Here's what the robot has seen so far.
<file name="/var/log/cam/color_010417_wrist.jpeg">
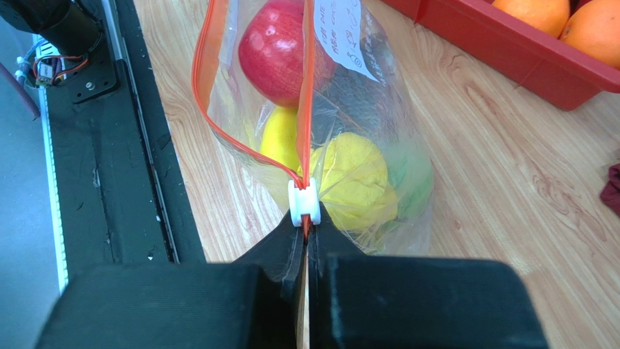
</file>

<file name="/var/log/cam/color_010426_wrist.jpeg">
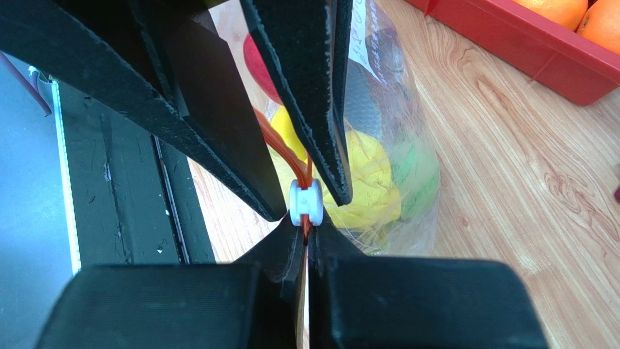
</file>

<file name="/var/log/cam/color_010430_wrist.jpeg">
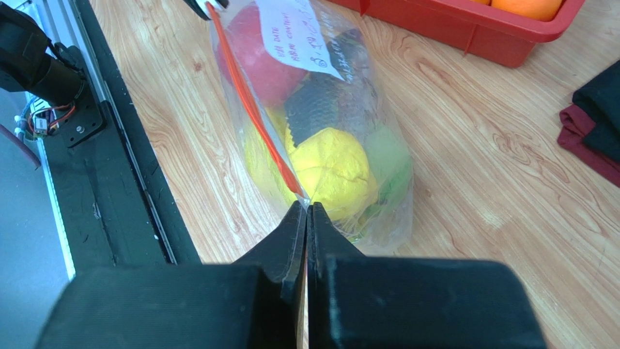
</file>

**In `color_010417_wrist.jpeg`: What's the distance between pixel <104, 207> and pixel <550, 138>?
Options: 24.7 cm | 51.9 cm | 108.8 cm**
51.9 cm

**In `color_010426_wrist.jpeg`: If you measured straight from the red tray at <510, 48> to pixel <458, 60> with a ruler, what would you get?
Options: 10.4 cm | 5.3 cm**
5.3 cm

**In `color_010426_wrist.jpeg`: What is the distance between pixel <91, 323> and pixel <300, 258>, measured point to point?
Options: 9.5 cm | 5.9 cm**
5.9 cm

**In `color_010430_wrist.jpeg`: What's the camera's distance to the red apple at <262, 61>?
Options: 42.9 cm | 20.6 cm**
20.6 cm

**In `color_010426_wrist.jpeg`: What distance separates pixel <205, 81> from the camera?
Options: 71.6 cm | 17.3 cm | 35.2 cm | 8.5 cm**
8.5 cm

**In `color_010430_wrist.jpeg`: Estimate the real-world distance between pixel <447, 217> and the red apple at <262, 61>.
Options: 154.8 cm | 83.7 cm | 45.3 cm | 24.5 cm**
24.5 cm

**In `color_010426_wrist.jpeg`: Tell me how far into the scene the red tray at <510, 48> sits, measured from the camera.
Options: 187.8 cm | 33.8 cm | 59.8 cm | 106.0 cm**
33.8 cm

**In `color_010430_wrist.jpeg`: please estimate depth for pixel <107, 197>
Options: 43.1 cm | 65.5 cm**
43.1 cm

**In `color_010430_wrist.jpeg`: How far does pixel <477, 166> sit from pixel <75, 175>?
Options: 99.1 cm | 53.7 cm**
53.7 cm

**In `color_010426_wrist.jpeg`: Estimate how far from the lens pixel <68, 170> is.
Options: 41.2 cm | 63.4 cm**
41.2 cm

